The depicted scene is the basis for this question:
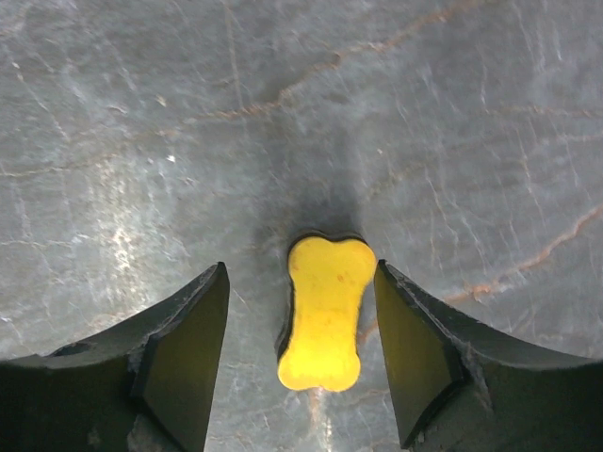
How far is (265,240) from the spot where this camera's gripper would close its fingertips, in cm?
4.3

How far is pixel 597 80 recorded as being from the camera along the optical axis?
0.185m

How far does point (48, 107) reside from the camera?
0.551 ft

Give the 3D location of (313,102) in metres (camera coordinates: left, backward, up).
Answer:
(-0.005, -0.176, 0.054)

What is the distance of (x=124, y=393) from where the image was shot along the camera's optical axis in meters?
0.063

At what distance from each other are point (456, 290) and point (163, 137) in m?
0.155

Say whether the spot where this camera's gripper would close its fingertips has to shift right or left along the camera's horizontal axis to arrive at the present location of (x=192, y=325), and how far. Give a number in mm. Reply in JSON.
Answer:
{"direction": "left", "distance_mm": 27}

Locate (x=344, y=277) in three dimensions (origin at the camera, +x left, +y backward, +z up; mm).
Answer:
(-18, -175, -22)

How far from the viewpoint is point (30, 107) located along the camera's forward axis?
16.7cm

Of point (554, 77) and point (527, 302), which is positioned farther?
point (527, 302)

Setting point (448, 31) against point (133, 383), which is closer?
point (133, 383)

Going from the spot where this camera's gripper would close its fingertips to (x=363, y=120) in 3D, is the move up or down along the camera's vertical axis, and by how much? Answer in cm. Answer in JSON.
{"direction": "up", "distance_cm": 6.4}

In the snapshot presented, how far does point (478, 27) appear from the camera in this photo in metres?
0.176

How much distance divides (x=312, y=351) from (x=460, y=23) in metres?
0.157

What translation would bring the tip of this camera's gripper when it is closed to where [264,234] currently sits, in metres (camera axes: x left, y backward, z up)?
(0.017, -0.037, 0.013)

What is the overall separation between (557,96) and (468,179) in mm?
55

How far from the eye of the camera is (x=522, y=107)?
0.605 ft

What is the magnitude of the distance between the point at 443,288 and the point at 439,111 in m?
0.085

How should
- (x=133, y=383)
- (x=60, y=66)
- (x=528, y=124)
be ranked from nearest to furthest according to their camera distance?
(x=133, y=383) → (x=60, y=66) → (x=528, y=124)

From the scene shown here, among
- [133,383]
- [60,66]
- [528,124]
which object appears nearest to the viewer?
[133,383]

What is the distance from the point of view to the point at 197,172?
7.03 inches

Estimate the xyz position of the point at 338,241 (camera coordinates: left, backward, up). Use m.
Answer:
(-0.016, -0.175, -0.007)

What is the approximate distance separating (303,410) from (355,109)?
5.90 inches

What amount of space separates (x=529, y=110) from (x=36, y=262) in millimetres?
233

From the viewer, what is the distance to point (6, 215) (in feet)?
0.576

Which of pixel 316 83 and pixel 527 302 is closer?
pixel 316 83

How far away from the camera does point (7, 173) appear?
0.172m
